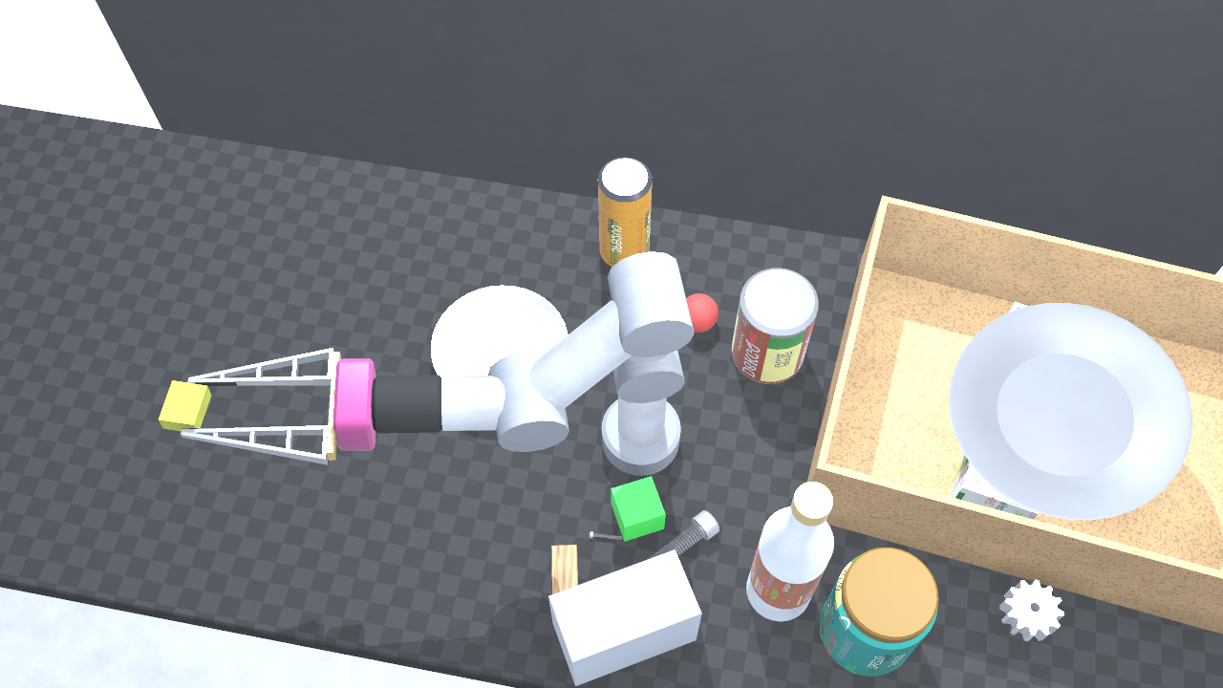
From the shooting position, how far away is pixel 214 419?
123.0 cm

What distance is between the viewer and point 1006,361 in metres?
1.162

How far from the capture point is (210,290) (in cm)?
130.0

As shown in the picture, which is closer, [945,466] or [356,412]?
[356,412]

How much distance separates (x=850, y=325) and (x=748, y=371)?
0.132m

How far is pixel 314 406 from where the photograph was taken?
1.236m

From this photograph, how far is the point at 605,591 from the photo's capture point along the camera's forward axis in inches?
41.46

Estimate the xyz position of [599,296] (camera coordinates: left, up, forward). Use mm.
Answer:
(13, 50, 1294)

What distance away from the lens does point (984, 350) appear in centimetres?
116.1

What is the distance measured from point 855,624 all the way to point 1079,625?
254 mm

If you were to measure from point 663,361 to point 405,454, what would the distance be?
1.060ft

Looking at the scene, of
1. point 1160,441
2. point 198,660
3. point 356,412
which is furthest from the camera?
point 198,660

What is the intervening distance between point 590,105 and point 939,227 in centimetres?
65.1

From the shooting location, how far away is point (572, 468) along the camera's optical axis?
1.203 m

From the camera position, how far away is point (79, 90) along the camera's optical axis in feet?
8.068

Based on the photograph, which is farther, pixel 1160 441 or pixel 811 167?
pixel 811 167

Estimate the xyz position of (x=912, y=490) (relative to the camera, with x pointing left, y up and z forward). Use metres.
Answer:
(-0.260, -0.126, 1.063)
